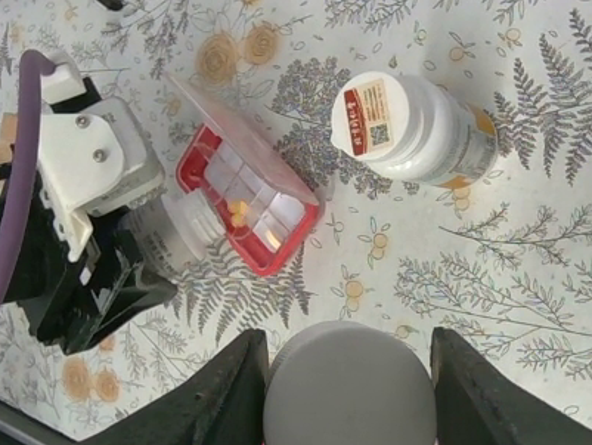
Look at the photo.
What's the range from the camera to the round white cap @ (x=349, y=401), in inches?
The round white cap @ (x=349, y=401) sits about 5.0 in away.
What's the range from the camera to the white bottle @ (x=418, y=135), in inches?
The white bottle @ (x=418, y=135) sits about 11.1 in away.
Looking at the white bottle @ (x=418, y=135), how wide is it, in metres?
Close to 0.046 m.
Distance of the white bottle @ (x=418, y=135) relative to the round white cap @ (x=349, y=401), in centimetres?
My estimate is 17.7 cm.
